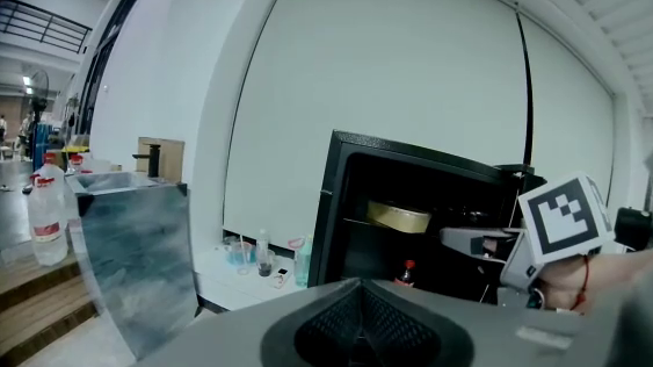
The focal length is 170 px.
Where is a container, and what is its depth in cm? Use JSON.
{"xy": [397, 216], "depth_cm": 37.4}
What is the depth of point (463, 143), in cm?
78.6
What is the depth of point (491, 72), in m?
0.722
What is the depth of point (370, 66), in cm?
76.0
